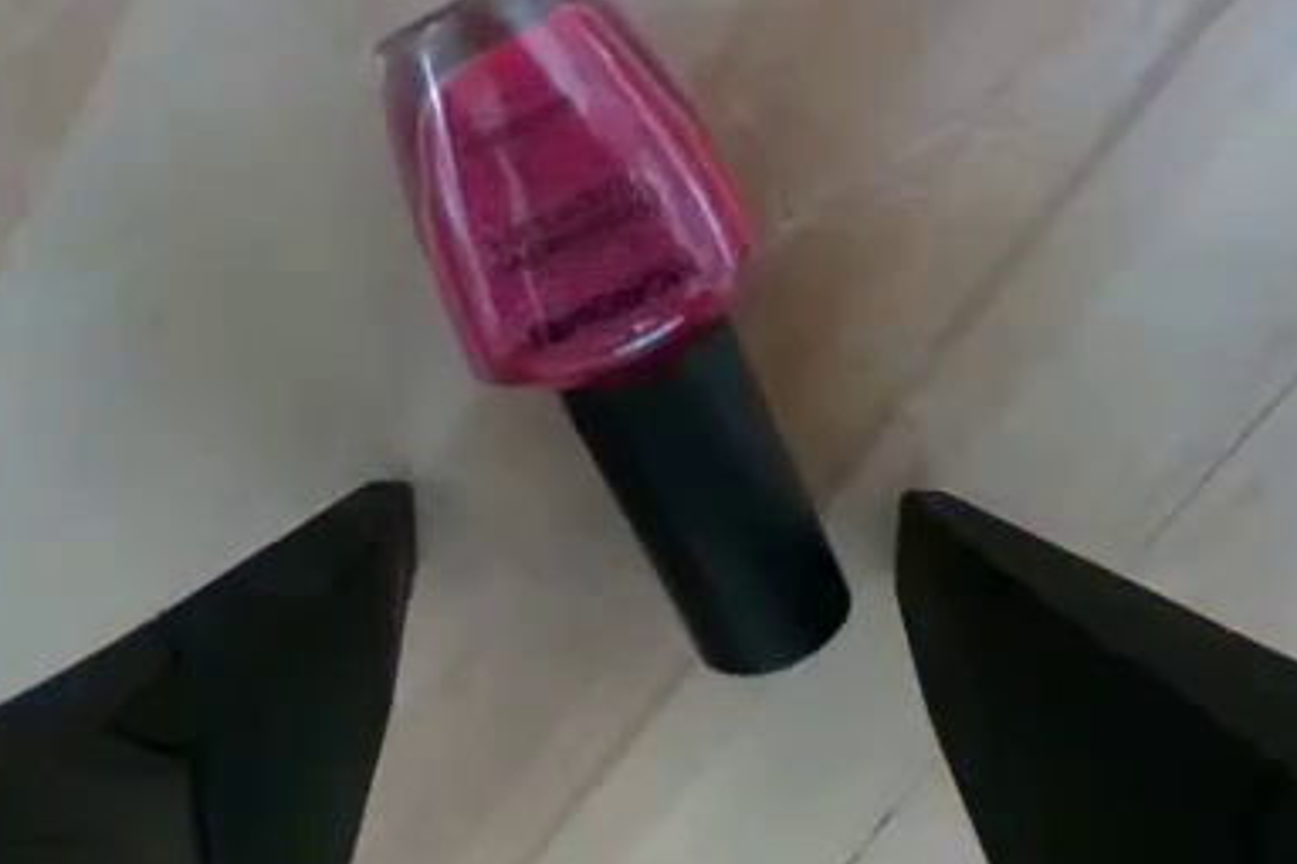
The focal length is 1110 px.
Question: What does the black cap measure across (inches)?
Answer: 0.5 in

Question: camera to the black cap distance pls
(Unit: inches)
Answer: 3.3 in

